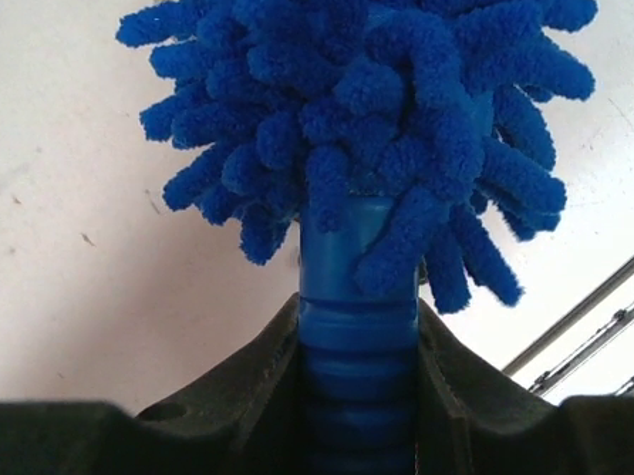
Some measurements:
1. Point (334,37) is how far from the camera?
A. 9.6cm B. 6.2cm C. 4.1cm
A.
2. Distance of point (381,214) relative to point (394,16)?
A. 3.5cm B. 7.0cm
A.
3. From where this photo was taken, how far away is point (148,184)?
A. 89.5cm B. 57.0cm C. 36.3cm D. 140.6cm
C.
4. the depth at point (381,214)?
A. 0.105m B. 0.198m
A.
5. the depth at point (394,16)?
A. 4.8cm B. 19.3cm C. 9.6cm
C.
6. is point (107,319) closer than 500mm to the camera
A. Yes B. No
A.
